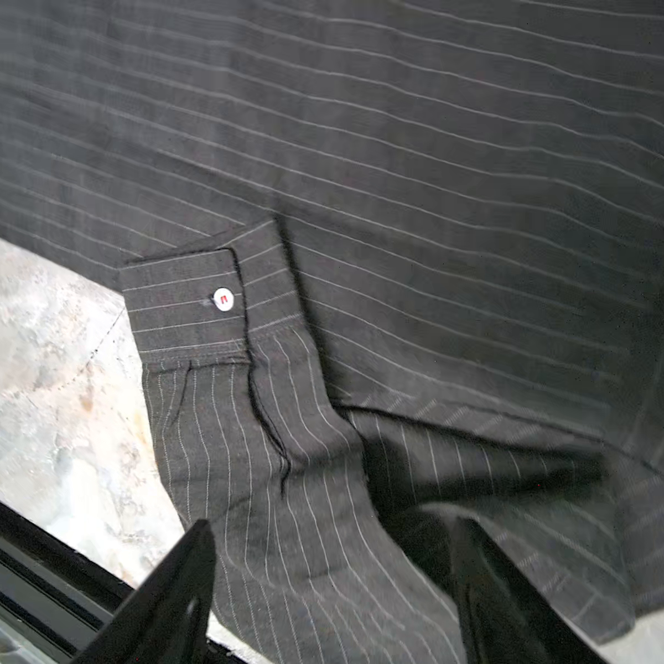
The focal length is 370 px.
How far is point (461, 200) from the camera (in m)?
0.175
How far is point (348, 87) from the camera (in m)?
0.182
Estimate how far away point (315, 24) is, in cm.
18.3
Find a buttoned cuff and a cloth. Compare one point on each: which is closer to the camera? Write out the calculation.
Buttoned cuff: pixel (181, 326), depth ≈ 21.3 cm
Cloth: pixel (510, 211), depth ≈ 17.0 cm
Compare the depths: 17.0 < 21.3
Closer to the camera: cloth
